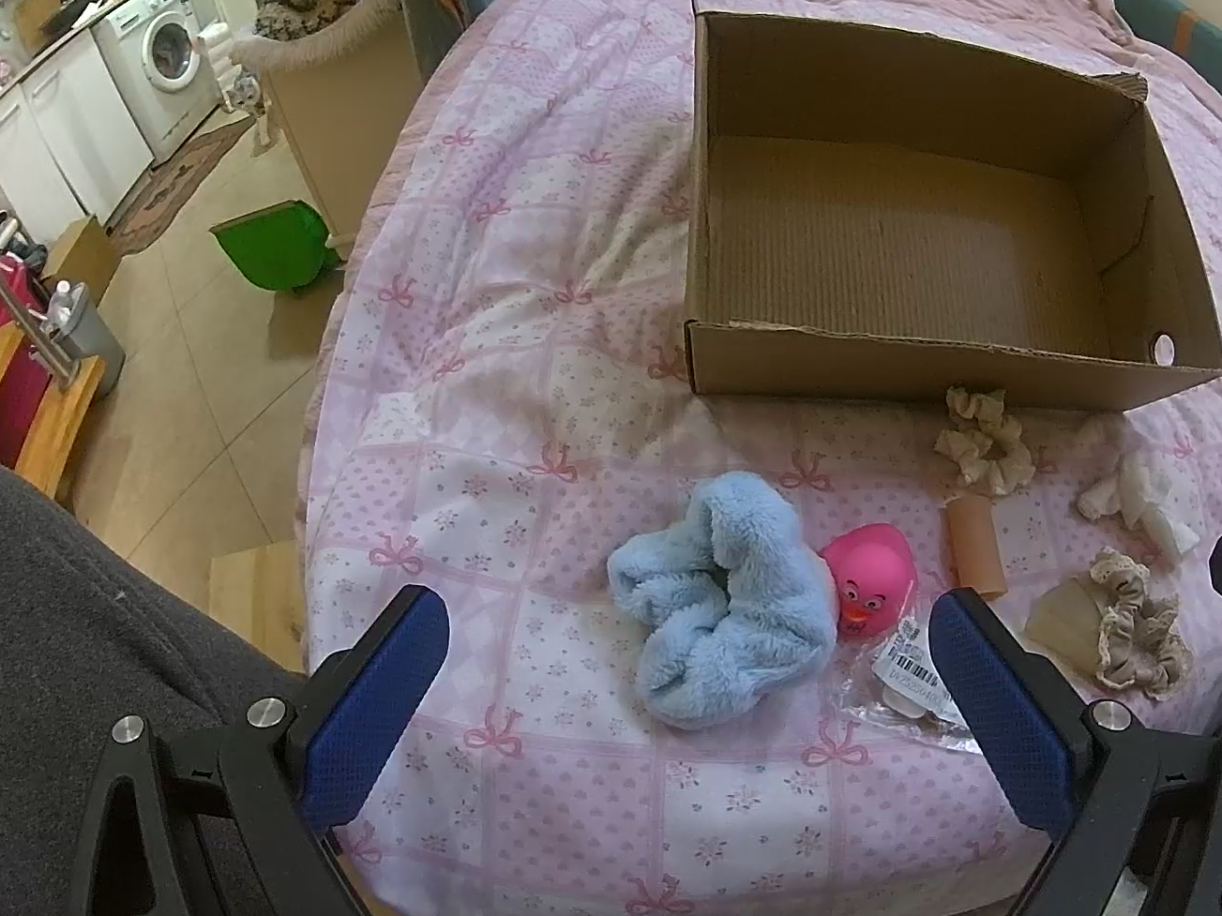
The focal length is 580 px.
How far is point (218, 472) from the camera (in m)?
0.80
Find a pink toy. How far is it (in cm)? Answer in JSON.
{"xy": [869, 576], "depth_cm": 21.0}
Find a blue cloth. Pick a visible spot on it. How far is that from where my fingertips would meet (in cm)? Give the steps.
Where the fingertips would meet: at (687, 570), depth ≈ 13.1 cm
Blue cloth: at (732, 598), depth ≈ 20.0 cm
Ahead = object depth - fingertip depth = 20.0 - 13.1 = 6.9 cm
Right of the fingertips ≈ 1.6 cm
Down from the fingertips ≈ 2.9 cm
Total distance = sqrt(ahead^2 + right^2 + down^2) = sqrt(6.9^2 + 1.6^2 + 2.9^2) = 7.7 cm
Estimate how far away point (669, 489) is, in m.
0.26
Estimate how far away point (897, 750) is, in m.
0.18
